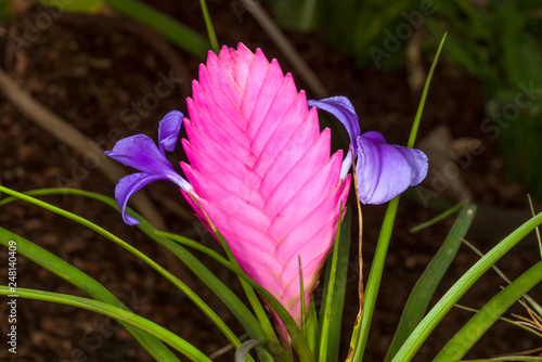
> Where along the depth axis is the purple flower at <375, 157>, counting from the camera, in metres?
0.391
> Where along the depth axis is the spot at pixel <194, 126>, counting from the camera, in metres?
0.393
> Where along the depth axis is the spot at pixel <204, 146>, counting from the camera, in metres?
0.390
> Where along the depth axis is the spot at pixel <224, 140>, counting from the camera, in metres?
0.388
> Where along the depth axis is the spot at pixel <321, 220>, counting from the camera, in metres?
0.409
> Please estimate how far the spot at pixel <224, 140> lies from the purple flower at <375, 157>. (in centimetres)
6.2
